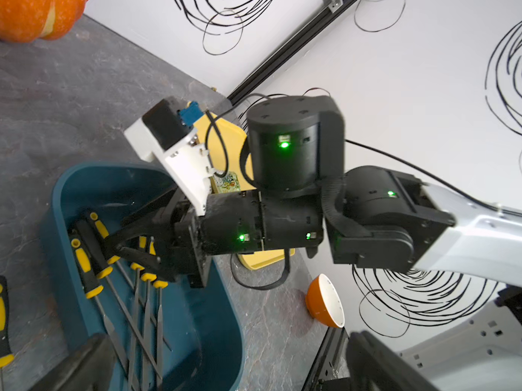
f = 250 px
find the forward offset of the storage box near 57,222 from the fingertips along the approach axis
10 cm
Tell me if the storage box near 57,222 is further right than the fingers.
no
